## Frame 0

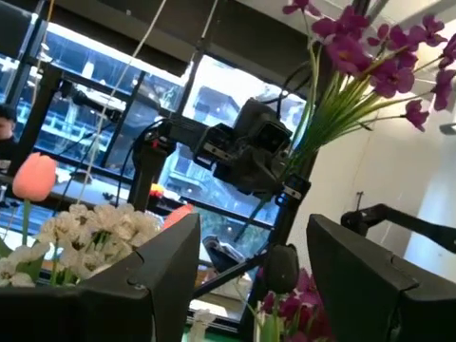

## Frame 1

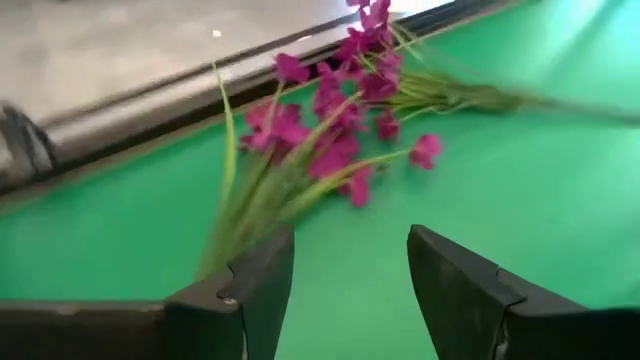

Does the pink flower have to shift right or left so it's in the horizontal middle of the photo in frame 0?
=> right
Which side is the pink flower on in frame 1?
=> right
